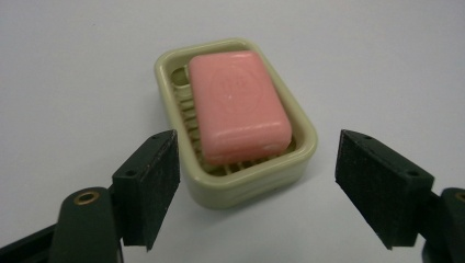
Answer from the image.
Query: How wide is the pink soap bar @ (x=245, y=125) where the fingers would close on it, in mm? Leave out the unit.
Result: 52
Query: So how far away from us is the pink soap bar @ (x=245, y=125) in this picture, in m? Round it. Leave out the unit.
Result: 0.14
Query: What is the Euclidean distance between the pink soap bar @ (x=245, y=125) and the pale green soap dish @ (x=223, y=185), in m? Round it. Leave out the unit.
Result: 0.04
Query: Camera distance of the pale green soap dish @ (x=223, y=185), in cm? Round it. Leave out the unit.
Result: 13
